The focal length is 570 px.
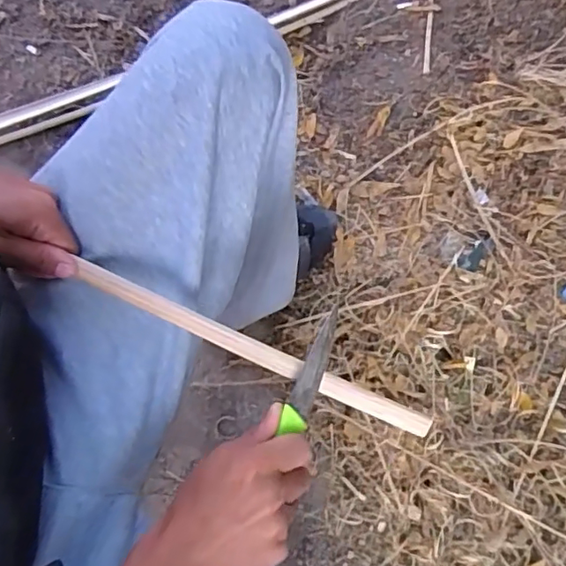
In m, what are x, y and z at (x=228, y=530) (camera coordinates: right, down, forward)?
(-0.036, 0.166, 0.383)

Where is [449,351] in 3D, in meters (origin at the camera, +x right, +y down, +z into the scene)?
(0.232, 0.095, 0.795)

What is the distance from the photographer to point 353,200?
0.88 meters

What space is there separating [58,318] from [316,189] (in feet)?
1.69

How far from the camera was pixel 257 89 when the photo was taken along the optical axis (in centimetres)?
42.7

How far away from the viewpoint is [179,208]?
0.45 meters

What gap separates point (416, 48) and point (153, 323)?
0.71 m

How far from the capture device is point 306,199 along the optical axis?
87.7cm

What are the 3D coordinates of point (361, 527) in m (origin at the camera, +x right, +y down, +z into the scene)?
(0.102, 0.317, 0.738)

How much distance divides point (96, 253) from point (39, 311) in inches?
2.63

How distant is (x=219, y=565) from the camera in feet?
1.25

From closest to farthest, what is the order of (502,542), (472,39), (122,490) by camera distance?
(122,490)
(502,542)
(472,39)

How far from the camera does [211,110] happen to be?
0.42 m

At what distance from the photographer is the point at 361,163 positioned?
89.2 centimetres

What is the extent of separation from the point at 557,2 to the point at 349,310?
0.57 meters

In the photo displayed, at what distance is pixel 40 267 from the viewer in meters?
0.43

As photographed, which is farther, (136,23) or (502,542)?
(136,23)

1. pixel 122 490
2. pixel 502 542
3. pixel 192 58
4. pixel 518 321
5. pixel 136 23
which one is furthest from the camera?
pixel 136 23

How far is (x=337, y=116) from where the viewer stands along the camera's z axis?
924mm

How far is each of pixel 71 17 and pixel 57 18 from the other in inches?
0.98

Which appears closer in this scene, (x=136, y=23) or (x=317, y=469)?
(x=317, y=469)

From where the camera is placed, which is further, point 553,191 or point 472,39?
point 472,39

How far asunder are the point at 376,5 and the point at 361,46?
0.08 m
